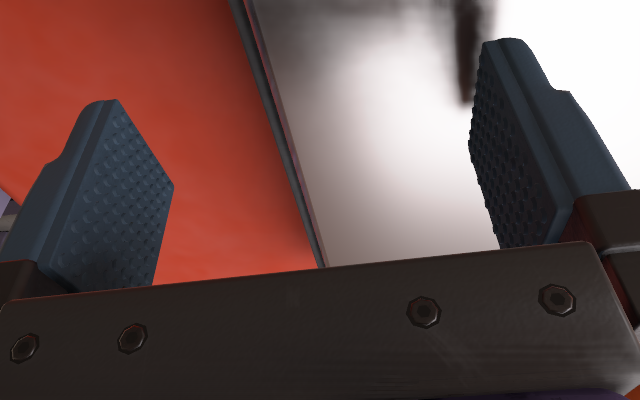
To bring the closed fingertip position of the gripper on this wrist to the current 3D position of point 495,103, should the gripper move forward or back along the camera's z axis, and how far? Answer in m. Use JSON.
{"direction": "back", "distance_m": 0.026}

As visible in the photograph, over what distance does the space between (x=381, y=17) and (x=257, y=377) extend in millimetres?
91

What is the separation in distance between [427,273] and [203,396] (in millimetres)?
36

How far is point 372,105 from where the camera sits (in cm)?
13.5

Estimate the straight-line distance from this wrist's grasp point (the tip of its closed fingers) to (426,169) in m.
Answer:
0.05

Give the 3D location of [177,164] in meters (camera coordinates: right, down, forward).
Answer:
(-0.076, -0.019, 0.240)

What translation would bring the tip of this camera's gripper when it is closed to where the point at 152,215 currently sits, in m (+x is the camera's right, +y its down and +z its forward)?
(-0.045, 0.026, 0.002)

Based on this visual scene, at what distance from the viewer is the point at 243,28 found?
14.2cm

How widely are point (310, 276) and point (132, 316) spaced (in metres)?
0.03

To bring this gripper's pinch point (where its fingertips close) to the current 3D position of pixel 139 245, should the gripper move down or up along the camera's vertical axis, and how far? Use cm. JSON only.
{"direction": "down", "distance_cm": 3.4}

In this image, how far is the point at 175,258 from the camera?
316 millimetres

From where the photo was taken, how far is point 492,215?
117 mm

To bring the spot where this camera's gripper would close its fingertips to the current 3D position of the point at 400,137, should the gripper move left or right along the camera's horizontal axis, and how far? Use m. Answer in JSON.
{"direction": "right", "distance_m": 0.031}

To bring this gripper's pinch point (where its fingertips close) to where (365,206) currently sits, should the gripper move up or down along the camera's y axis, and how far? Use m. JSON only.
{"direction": "down", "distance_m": 0.024}

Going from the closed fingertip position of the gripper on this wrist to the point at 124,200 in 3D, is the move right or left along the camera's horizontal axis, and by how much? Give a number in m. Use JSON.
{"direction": "left", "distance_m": 0.046}

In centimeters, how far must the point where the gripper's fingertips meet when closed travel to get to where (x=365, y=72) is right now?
2.2

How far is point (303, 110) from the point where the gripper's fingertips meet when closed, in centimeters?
0.8

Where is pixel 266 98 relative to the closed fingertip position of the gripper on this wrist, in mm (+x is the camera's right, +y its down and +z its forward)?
(-15, -15, 34)

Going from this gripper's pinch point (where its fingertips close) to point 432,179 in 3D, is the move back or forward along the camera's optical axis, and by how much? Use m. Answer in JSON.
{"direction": "forward", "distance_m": 0.034}

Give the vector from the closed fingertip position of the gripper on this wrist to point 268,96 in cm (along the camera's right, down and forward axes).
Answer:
(-1.5, -1.6, 3.4)
